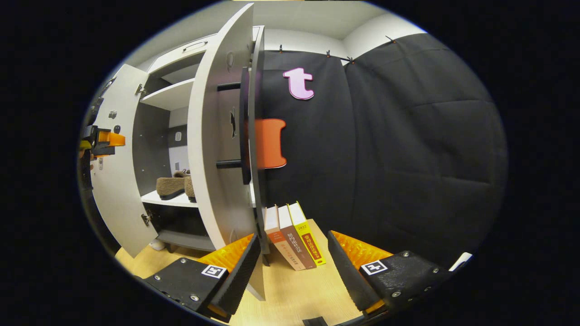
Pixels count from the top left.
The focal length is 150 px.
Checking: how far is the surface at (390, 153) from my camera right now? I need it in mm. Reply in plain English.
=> Roughly 738 millimeters.
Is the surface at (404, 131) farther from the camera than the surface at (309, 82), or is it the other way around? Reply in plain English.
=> Probably the surface at (309, 82).
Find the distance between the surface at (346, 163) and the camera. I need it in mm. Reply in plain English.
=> Maybe 972 millimeters.
